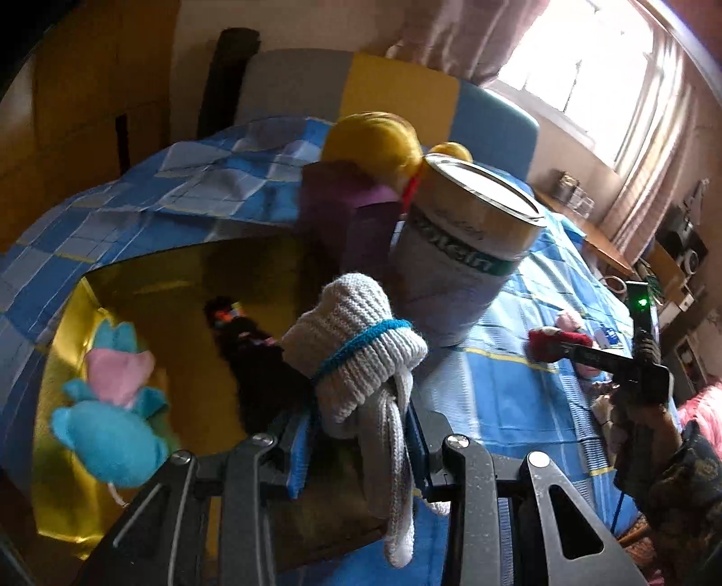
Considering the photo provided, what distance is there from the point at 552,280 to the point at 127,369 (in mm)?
666

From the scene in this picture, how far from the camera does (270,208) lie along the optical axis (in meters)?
0.39

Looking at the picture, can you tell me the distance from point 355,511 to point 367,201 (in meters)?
0.24

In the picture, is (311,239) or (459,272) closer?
(459,272)

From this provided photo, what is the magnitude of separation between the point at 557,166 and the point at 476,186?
1.42 metres

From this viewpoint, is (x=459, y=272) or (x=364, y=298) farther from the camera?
(x=459, y=272)

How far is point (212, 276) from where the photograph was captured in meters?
0.27

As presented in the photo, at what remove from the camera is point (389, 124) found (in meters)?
0.21

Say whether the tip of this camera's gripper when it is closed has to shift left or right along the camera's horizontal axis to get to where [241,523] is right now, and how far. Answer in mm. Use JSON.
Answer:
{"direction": "left", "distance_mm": 26}

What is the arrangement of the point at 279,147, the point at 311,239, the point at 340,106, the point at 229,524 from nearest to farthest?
the point at 229,524, the point at 311,239, the point at 279,147, the point at 340,106

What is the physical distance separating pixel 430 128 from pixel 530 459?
0.98 meters

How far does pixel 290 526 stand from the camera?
0.477 feet

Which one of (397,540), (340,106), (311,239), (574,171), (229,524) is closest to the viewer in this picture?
(229,524)

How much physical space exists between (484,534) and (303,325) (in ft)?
0.30

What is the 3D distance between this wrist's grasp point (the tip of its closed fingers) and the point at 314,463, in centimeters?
9.6

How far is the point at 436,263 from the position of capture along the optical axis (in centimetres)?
22.2

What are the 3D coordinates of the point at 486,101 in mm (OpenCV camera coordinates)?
(453, -755, 679)

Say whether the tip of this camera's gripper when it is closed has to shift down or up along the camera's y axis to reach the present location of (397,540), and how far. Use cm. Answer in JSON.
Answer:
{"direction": "down", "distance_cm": 4.0}

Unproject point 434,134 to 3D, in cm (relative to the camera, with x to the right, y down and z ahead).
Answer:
(25.8, -61.0, 76.3)

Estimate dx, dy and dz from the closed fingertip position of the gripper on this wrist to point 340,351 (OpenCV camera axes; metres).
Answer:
(-0.006, -0.022, -0.034)

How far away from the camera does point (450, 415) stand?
0.23m

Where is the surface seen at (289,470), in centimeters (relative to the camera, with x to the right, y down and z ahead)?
(-2.0, 4.4, 6.9)

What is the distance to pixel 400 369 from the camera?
0.326ft

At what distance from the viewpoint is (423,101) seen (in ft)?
2.29

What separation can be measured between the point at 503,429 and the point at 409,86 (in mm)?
972

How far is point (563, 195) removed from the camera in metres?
1.05

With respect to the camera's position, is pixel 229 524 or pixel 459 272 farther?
pixel 459 272
